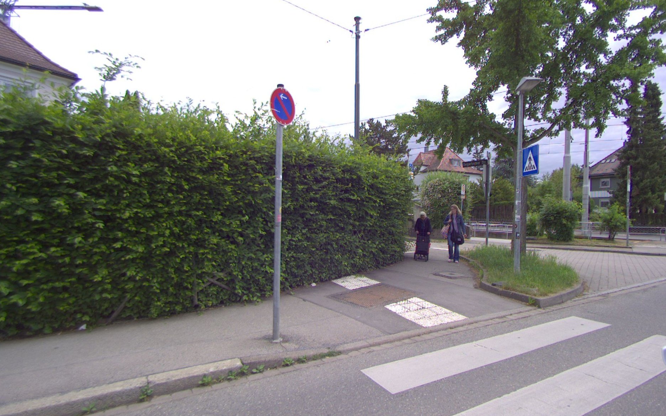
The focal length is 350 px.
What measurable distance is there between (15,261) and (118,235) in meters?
0.98

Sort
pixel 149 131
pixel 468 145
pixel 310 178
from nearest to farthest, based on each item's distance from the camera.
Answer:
pixel 149 131 → pixel 310 178 → pixel 468 145

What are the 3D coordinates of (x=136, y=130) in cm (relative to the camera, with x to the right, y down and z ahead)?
(-258, -98, 465)

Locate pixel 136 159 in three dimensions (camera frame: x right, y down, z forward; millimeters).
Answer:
(-2566, -608, 4621)

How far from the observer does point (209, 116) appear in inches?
210

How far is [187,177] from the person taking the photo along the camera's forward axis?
16.4 feet

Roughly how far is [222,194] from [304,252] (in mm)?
1872

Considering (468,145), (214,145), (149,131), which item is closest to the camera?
(149,131)

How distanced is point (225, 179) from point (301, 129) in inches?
80.1

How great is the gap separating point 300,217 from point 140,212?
270 centimetres

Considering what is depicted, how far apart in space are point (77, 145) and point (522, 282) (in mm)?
7249

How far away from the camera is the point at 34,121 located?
414 centimetres

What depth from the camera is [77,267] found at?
4273mm

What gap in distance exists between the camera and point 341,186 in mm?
7265

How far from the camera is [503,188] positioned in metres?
43.5

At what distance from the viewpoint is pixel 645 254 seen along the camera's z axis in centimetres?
1303

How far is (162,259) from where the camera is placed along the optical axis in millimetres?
4747

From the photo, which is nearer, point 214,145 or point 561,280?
point 214,145

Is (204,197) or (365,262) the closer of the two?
(204,197)

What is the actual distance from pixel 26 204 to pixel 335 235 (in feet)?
15.8

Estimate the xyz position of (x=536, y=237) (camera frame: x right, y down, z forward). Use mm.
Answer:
(10928, 1511, 18685)

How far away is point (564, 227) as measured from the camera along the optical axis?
700 inches

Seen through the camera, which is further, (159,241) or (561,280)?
(561,280)
